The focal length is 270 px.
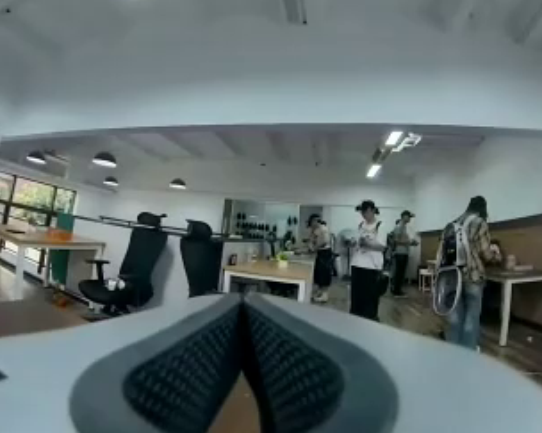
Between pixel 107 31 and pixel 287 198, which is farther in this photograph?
pixel 287 198

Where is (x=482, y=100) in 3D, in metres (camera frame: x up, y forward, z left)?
(1.003, 2.080, -2.066)

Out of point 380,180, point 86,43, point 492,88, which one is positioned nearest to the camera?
point 492,88

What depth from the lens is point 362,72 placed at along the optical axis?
2.336m

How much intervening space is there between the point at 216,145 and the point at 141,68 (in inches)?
96.20

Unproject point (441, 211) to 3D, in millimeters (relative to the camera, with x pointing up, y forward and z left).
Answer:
(-3, 4847, -3296)

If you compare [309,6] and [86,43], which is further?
[86,43]

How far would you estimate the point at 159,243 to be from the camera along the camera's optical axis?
2.351 metres

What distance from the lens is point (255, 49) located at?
2566 millimetres

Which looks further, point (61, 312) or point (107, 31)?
point (107, 31)

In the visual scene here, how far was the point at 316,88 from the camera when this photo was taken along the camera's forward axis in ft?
7.946

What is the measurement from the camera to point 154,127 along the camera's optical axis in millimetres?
2799

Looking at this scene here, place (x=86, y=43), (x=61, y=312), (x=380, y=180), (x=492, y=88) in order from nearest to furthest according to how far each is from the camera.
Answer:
(x=61, y=312) → (x=492, y=88) → (x=86, y=43) → (x=380, y=180)

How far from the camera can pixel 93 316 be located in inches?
96.75

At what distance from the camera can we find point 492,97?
2055 millimetres

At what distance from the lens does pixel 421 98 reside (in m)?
2.211

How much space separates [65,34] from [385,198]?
630.7 cm

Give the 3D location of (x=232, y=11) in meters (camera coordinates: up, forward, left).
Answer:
(2.356, 2.509, 0.415)

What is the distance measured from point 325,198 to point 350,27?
3.316 metres

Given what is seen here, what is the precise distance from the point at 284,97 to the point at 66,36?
3611 mm

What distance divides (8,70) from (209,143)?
4297mm

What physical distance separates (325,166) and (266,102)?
297.5 centimetres

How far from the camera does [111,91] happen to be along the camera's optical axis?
2.962m
